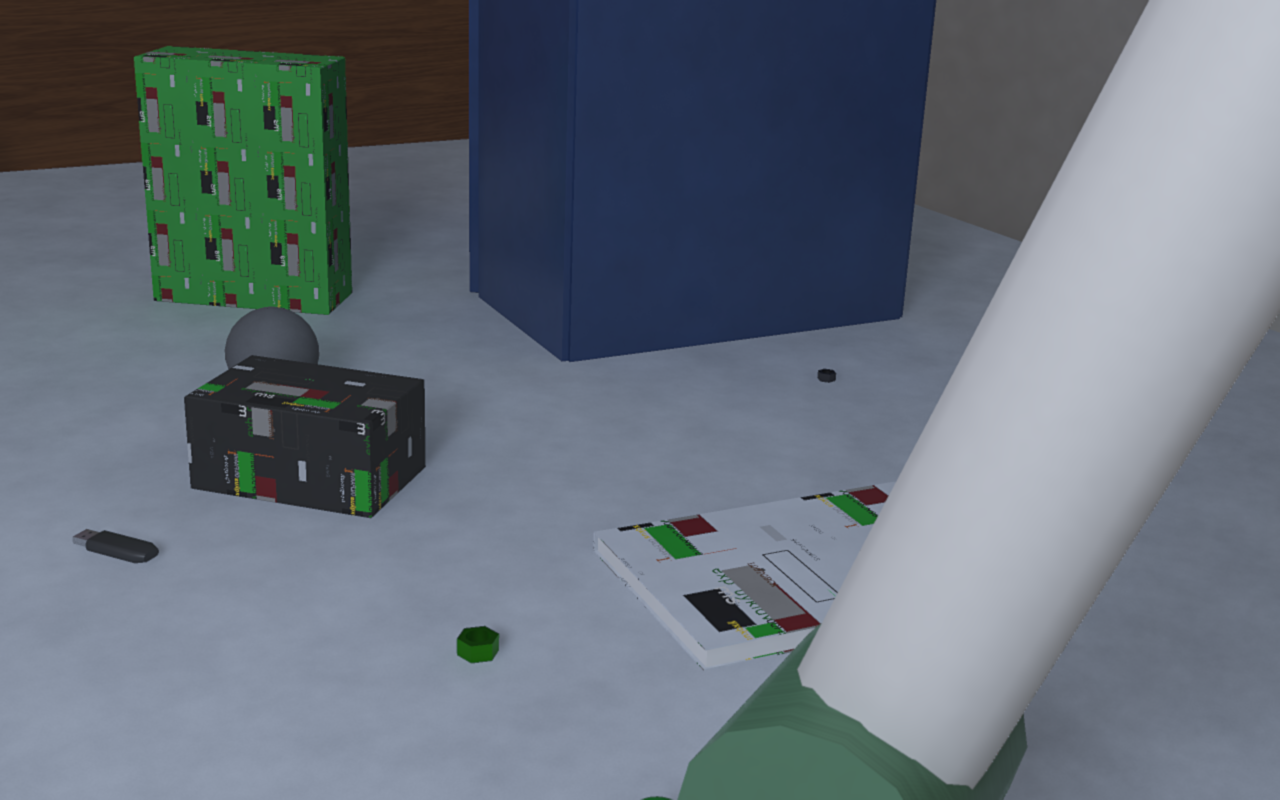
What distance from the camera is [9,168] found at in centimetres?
396.0

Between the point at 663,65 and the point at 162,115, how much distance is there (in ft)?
1.385

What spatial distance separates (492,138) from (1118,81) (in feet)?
3.112

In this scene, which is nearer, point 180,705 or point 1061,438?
point 1061,438

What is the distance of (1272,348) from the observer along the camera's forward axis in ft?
4.267

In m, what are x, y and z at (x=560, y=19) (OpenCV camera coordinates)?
(-0.059, -0.282, 1.115)

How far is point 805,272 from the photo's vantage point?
4.174 feet

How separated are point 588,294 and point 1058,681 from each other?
1.750 feet

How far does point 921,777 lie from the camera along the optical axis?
429 millimetres

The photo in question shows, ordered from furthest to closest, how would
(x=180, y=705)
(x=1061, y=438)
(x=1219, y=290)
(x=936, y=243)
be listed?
1. (x=936, y=243)
2. (x=180, y=705)
3. (x=1061, y=438)
4. (x=1219, y=290)

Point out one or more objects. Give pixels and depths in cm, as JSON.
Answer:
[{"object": "box", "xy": [306, 435], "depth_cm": 91.2}, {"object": "plug", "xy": [116, 545], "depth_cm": 85.7}]

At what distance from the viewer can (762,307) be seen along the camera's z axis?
1264mm

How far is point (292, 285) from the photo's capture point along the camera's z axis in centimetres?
127.8

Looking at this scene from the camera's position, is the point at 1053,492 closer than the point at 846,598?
Yes

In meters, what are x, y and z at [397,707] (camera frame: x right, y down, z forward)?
(-0.117, 0.149, 0.728)

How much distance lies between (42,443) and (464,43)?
159.71 inches

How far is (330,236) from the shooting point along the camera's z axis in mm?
1269

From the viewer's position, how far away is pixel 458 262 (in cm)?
144.9
